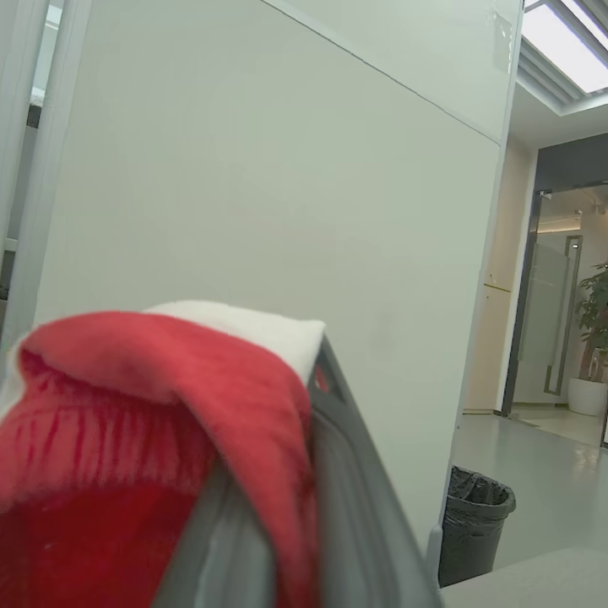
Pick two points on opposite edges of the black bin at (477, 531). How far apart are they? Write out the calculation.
Physical span ≈ 14.9 cm
Edge pixels: (443, 525), (499, 535)
Apparent span = √((499 − 443)² + (535 − 525)²) = 57 px
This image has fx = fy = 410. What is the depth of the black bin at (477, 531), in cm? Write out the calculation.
Distance = focal length × physical span / apparent span = 410 × 14.9 / 57 = 107.2 cm
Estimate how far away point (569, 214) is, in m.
4.092
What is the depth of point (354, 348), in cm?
87.3
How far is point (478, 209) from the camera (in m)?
1.048
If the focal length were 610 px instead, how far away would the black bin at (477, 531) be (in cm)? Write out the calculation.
Distance = focal length × physical span / apparent span = 610 × 14.9 / 57 = 159.5 cm
